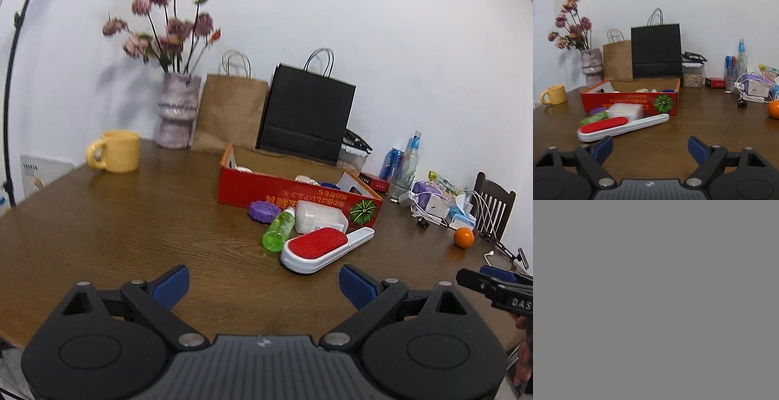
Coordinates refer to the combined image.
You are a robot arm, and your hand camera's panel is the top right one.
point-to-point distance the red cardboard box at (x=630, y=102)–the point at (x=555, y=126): 10.2 inches
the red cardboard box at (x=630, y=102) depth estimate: 17.5 inches
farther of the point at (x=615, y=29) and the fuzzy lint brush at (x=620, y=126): the point at (x=615, y=29)
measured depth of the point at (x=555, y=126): 15.2 inches
